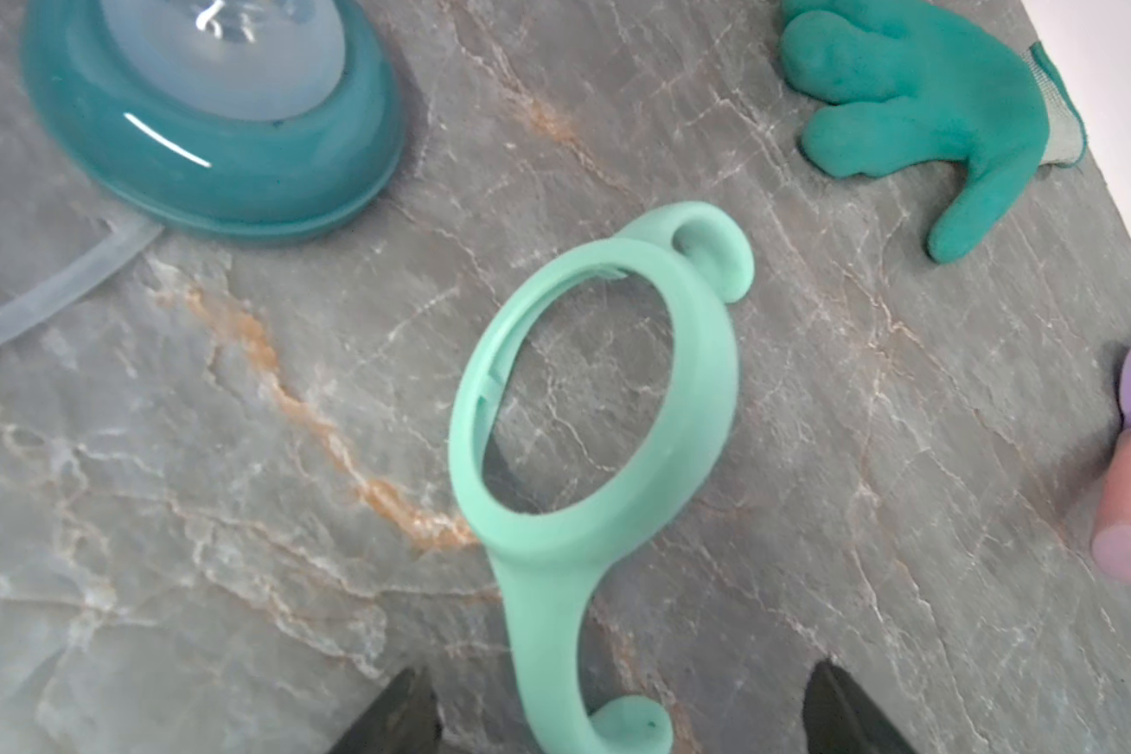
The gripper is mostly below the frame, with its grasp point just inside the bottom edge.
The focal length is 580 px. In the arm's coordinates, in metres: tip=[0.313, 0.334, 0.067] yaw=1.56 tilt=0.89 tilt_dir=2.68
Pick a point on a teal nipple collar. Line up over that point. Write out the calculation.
Teal nipple collar: at (546, 606)
Spot straight below the gripper: (569, 684)
Offset right in the picture ≈ -0.008 m
Offset up in the picture ≈ 0.014 m
Picture right, in the arm's axes = (cos(yaw), sin(yaw)) = (cos(1.56), sin(1.56)) = (0.011, 1.000)
Picture up, in the arm's axes = (-sin(yaw), cos(yaw)) = (-1.000, 0.011)
Move = offset right * picture right + offset up * picture up = -0.008 * (0.011, 1.000) + 0.014 * (-1.000, 0.011) = (-0.014, -0.008) m
New position = tip + move = (0.313, 0.334) + (-0.014, -0.008) = (0.299, 0.326) m
Length of the move = sqrt((-0.014)^2 + (-0.008)^2) = 0.016 m
Lined up before the move (within 0.02 m)? 0.016 < 0.02, so yes
